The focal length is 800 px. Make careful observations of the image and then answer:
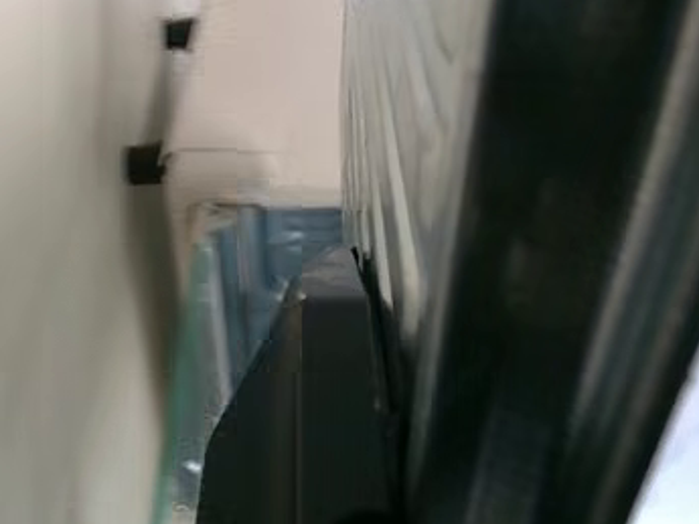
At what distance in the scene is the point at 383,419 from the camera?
0.063 m

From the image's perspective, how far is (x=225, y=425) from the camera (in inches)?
2.58

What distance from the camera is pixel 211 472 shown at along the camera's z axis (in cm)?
6.3

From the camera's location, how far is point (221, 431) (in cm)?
6.5

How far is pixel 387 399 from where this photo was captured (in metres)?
0.065
